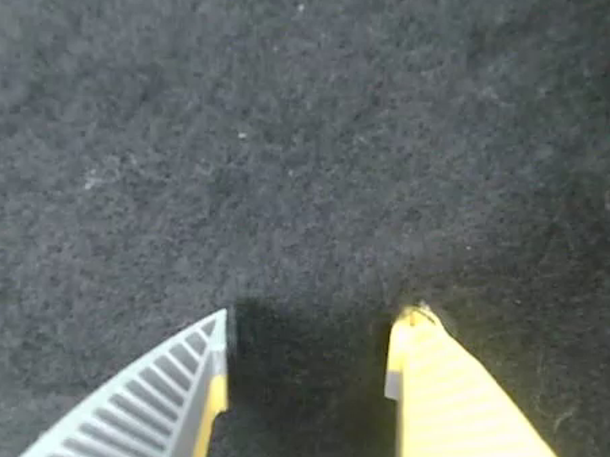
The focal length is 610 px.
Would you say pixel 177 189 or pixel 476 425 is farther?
pixel 177 189

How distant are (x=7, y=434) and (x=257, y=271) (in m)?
0.065

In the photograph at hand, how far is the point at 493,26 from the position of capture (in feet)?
0.355

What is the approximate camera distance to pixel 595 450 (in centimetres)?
13.0

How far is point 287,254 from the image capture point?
118 millimetres

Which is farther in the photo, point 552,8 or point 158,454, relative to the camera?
point 552,8

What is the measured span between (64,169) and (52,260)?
0.018 meters

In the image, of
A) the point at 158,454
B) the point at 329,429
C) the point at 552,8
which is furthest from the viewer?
the point at 329,429

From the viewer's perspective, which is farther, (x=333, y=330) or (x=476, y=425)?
(x=333, y=330)

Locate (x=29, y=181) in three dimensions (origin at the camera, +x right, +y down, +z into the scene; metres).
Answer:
(-0.052, -0.009, 0.114)

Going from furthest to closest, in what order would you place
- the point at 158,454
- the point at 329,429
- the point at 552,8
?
the point at 329,429
the point at 552,8
the point at 158,454

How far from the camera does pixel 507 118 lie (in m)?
0.112

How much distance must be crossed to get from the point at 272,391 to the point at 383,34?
0.237ft

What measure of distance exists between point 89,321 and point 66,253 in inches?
0.57

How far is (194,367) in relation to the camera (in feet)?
0.351

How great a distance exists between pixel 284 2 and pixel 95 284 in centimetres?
6.4

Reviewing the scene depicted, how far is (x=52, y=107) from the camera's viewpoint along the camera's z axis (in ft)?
0.362

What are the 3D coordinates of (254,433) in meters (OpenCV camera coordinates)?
(-0.011, 0.043, 0.128)

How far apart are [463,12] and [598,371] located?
0.242 ft

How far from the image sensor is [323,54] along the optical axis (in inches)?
4.28

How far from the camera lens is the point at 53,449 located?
85 millimetres

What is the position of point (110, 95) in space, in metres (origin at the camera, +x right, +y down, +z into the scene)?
(-0.035, -0.024, 0.110)

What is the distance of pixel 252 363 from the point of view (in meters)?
0.124
